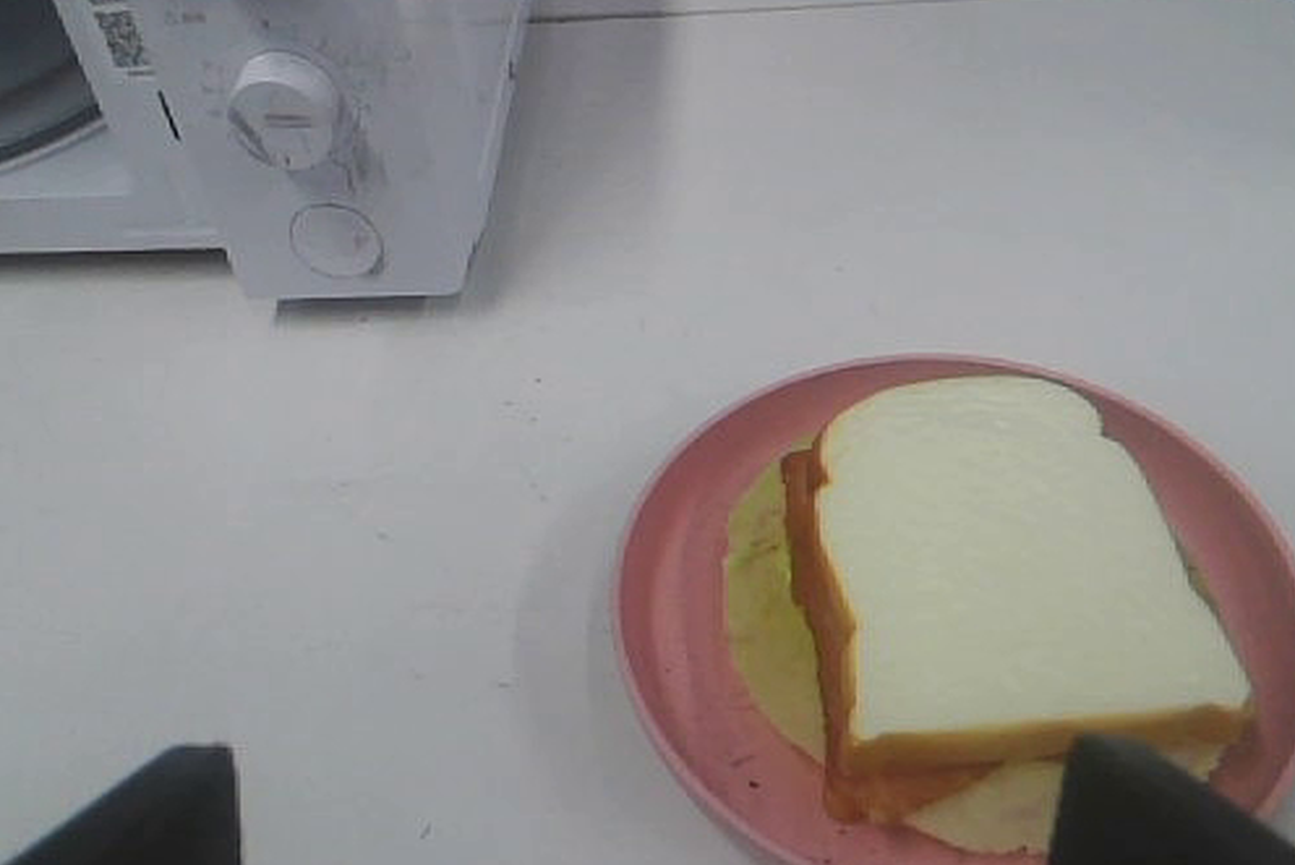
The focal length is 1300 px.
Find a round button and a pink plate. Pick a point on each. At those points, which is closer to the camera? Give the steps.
Round button: at (335, 239), depth ≈ 51.0 cm
Pink plate: at (729, 756), depth ≈ 39.7 cm
Depths: 39.7 < 51.0
Answer: pink plate
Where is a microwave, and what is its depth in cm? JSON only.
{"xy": [270, 90], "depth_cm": 44.5}
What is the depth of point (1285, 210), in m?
0.56
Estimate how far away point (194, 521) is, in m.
0.48
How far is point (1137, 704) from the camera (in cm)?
34.7
